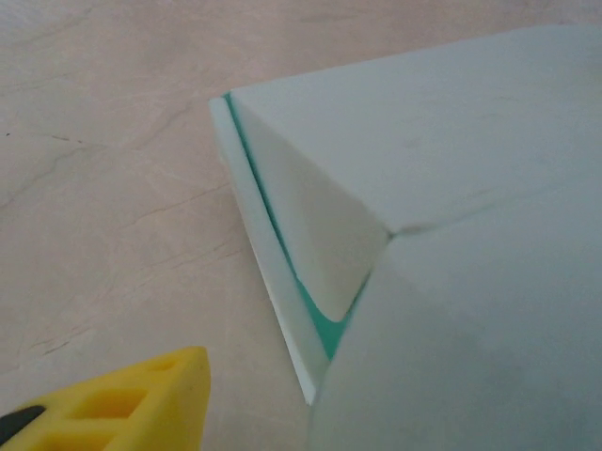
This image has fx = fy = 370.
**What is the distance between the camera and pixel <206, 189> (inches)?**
6.9 inches

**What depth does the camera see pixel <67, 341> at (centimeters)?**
13.5 centimeters

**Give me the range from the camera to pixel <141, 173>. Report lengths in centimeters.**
18.2 centimeters

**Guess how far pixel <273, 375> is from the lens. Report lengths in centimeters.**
13.0 centimeters

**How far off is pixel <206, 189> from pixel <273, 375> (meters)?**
0.091 meters

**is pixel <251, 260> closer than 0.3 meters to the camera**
Yes

